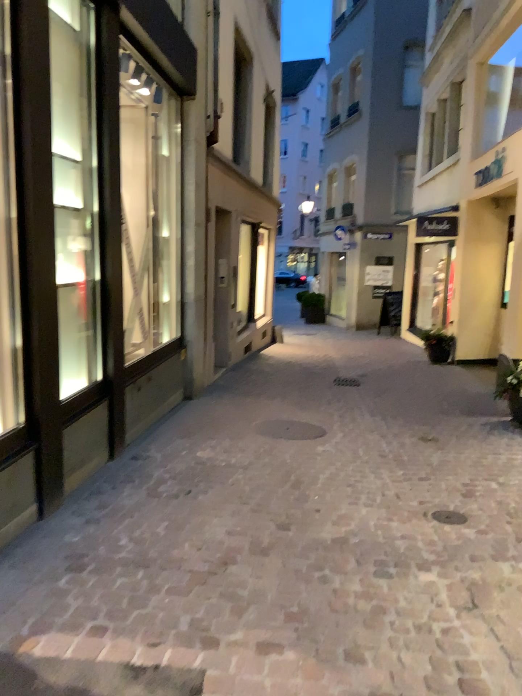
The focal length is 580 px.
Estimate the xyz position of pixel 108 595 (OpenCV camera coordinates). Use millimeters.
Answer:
(-618, 1043, 2361)

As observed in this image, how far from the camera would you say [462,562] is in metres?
2.81

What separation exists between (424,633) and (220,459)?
7.28 feet

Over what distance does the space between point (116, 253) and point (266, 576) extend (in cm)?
248

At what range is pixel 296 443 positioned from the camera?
4.69 metres

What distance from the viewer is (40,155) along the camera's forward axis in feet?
9.45

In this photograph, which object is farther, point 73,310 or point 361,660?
point 73,310

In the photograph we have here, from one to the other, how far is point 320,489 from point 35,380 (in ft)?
6.16

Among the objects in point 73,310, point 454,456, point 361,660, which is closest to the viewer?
point 361,660

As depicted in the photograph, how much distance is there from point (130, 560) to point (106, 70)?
10.1 ft

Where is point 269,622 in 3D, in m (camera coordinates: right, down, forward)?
(0.04, 1.09, 2.23)

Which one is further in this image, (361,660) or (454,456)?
(454,456)

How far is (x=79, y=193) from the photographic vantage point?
134 inches

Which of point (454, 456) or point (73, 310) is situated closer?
point (73, 310)

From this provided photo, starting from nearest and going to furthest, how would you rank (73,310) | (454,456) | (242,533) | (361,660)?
(361,660) → (242,533) → (73,310) → (454,456)

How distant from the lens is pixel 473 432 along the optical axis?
4.88 metres

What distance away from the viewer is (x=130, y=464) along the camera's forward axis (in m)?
4.03

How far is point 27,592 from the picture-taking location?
2.37 meters

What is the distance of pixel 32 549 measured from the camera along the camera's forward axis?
273 cm

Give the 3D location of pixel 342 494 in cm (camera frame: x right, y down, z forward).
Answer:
(52, 98, 366)

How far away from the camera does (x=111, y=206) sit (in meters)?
3.94

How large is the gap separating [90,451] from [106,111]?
89.6 inches

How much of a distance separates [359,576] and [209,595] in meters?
0.70
